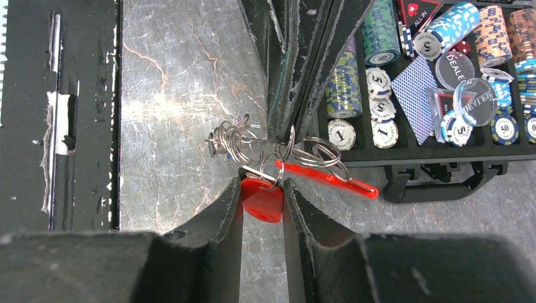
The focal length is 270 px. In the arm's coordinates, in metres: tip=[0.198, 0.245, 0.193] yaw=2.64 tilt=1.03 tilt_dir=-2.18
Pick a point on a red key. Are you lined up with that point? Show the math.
Red key: pixel (263, 203)
Spot straight below the gripper: (263, 183)
Offset right in the picture ≈ -0.001 m
Offset up in the picture ≈ -0.011 m
Picture right, in the arm's axes = (cos(yaw), sin(yaw)) = (cos(2.64), sin(2.64)) = (-0.877, 0.481)
Picture up, in the arm's axes = (-sin(yaw), cos(yaw)) = (-0.481, -0.877)
Move = offset right × picture right + offset up × picture up = -0.001 × (-0.877, 0.481) + (-0.011) × (-0.481, -0.877) = (0.006, 0.009) m
New position = tip + move = (0.198, 0.245) + (0.006, 0.009) = (0.204, 0.254) m
Length of the move = √(0.006² + 0.009²) = 0.011 m
Lined up (within 0.02 m)? 0.011 < 0.02, so yes
